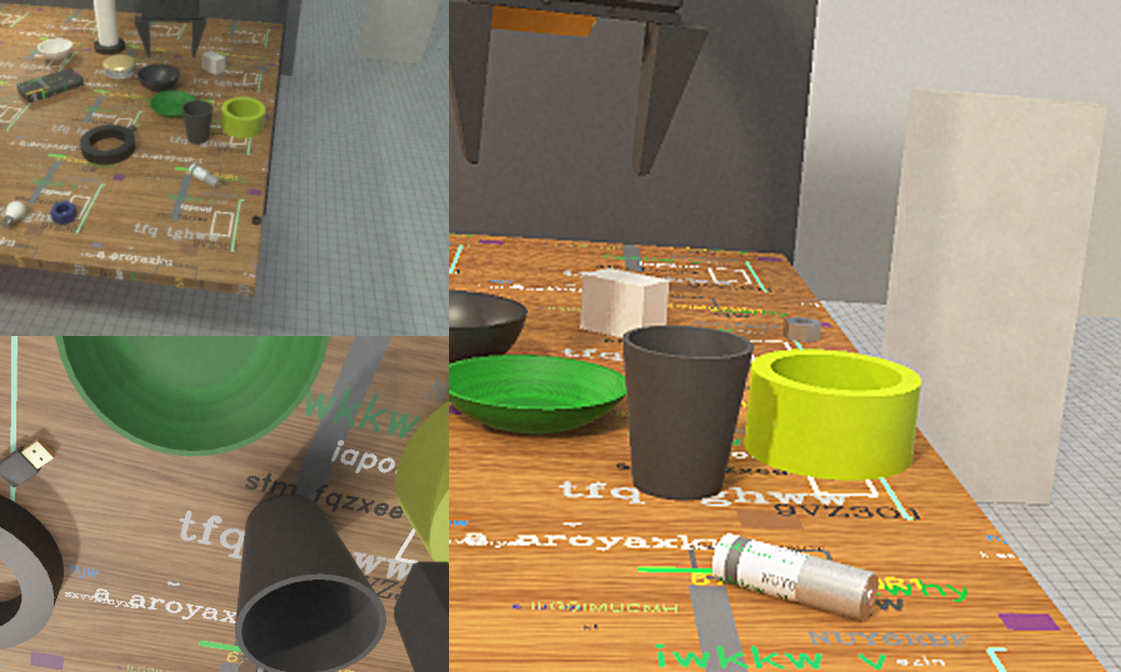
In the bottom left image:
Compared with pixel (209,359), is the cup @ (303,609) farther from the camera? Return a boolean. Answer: true
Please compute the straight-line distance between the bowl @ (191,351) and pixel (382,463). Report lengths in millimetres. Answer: approx 118 mm
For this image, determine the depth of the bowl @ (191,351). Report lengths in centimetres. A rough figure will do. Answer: Maybe 22 cm.
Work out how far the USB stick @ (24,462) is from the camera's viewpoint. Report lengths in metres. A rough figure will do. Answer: I'd estimate 0.24 m.
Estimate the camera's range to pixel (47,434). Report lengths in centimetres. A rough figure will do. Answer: Its depth is about 24 cm.
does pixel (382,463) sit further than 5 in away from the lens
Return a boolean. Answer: true
